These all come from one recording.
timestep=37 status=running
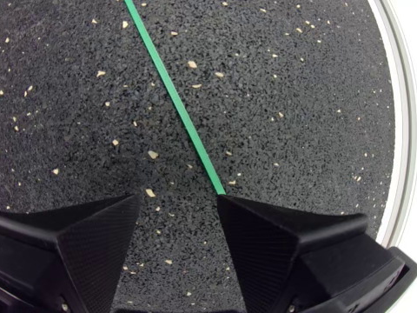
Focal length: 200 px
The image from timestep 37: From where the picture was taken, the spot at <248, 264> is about 7.8 centimeters away.
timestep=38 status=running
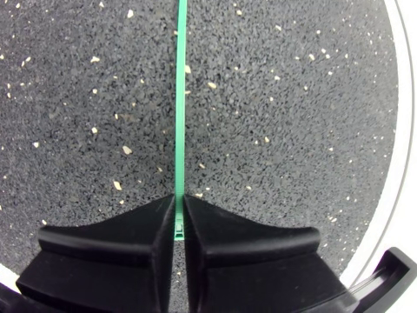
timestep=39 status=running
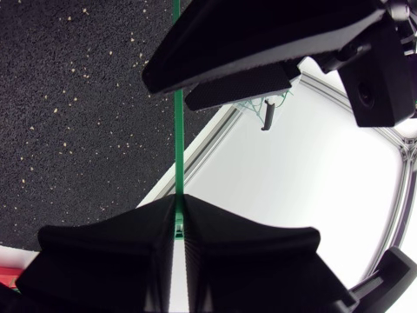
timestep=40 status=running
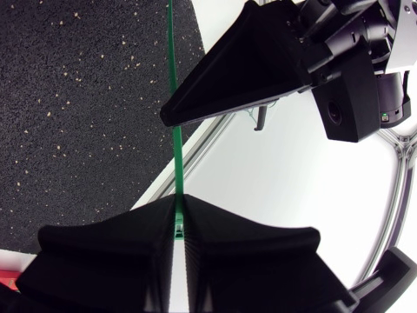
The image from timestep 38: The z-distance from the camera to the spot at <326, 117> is 15.1 centimeters.
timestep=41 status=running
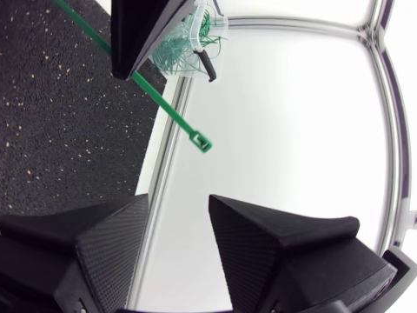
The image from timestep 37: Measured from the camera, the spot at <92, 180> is 11.8 centimeters away.
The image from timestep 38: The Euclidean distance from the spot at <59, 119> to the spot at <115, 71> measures 5.3 centimeters.
